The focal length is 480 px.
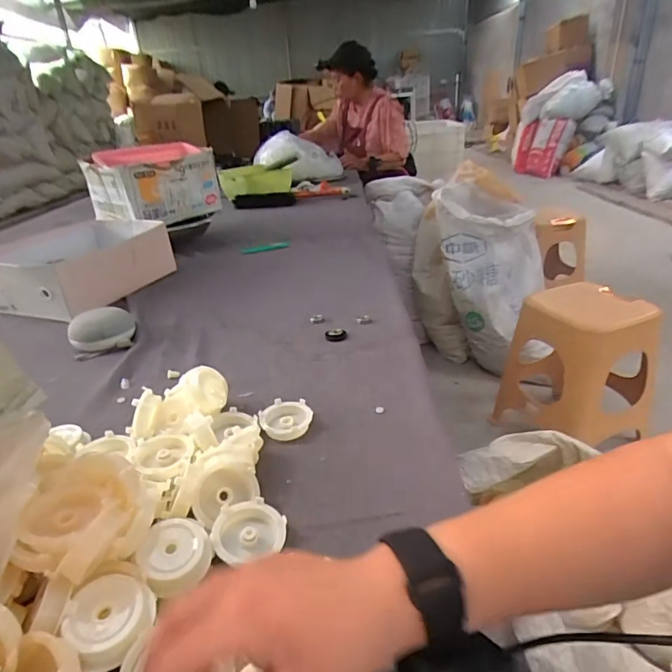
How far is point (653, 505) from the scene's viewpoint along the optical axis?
261 mm

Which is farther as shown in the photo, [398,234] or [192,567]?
[398,234]

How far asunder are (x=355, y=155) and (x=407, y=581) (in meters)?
2.692

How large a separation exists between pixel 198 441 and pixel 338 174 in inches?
85.84

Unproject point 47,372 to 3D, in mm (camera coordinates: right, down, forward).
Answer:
(-415, 52, 689)

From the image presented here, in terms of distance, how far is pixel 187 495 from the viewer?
1.320ft

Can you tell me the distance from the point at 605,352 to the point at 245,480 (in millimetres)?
1369

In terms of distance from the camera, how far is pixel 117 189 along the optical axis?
3.666 feet

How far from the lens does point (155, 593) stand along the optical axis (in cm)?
34.1

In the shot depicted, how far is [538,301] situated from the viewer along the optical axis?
4.798ft

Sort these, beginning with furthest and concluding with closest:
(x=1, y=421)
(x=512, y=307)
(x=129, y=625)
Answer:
(x=512, y=307) → (x=1, y=421) → (x=129, y=625)

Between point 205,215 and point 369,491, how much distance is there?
1026 millimetres

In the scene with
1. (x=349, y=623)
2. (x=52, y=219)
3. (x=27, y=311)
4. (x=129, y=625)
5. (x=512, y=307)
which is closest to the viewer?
(x=349, y=623)

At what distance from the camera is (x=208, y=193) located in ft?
4.137

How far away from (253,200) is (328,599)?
163.6 centimetres

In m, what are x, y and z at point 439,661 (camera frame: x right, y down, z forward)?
(0.050, 0.157, 0.232)

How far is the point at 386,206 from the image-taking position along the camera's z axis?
7.360 ft

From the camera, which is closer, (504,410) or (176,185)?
(176,185)

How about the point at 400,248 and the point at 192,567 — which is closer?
the point at 192,567

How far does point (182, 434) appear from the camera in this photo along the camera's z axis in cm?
50.1

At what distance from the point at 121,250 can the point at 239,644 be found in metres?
0.850

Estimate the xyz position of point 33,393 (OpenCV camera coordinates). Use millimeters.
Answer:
(-247, 47, 391)

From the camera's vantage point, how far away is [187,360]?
70.2cm
